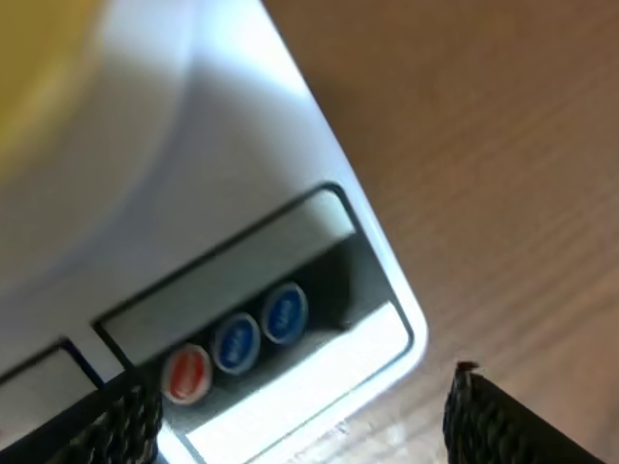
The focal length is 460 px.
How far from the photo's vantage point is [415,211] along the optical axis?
146 mm

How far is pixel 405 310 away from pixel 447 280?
2.9 centimetres

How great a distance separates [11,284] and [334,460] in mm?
105

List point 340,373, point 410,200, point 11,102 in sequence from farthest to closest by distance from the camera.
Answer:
1. point 410,200
2. point 340,373
3. point 11,102

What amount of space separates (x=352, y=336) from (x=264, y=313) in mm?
26

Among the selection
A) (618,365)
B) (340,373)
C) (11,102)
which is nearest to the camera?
(11,102)

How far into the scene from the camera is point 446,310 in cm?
15.0

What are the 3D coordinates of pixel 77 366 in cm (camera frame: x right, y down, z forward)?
(-5.4, 3.1, 10.3)

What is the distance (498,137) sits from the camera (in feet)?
0.502

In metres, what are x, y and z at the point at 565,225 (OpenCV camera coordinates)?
(0.091, -0.002, 0.161)

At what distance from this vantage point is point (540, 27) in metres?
0.156

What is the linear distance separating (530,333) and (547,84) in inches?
3.42

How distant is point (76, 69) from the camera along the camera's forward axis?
3.35 inches

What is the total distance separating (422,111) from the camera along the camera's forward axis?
14.6 centimetres

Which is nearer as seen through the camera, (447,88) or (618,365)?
(447,88)

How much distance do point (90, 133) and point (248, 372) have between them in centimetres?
6.8

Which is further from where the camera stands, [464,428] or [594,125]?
[594,125]

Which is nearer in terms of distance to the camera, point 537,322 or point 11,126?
point 11,126

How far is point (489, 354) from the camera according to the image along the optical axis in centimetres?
15.5

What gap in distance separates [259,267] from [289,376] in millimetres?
31

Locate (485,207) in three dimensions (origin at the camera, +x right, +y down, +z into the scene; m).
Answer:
(0.059, -0.008, 0.153)

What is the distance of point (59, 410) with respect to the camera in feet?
0.339

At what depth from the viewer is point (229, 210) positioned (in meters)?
0.110
